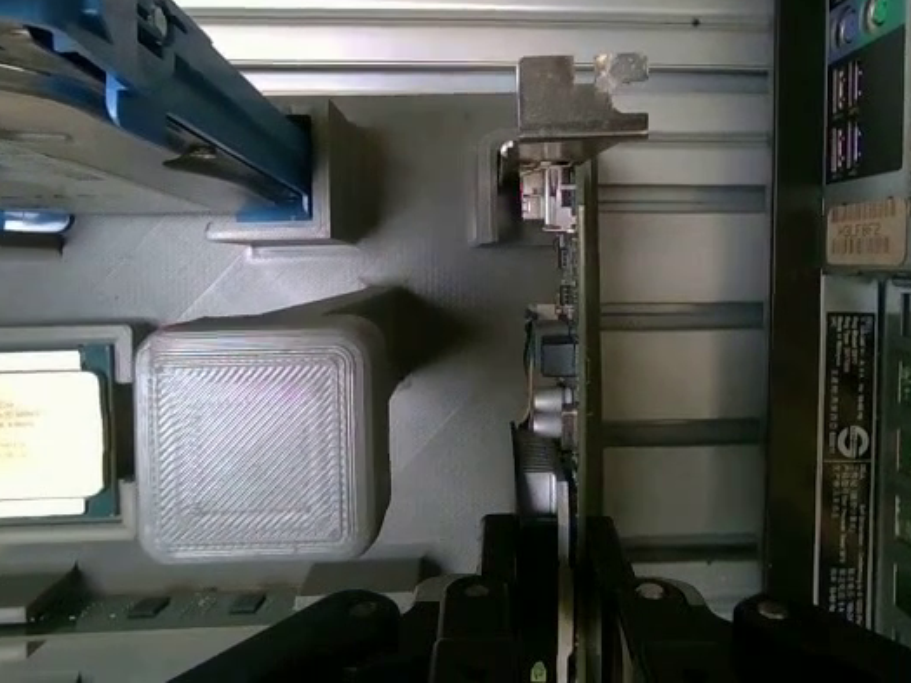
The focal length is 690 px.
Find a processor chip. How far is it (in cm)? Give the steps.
Position in the image: (30, 430)
Edges: (29, 372), (32, 498)
Size in pixels = √((32 − 29)² + (498 − 372)²) = 126 px
Actual size ≈ 3.8 cm
Depth = focal length × actual size / size in pixels = 690 × 3.8 / 126 = 20.8 cm
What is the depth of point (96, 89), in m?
0.091
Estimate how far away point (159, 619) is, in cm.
19.8
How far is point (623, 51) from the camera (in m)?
0.230
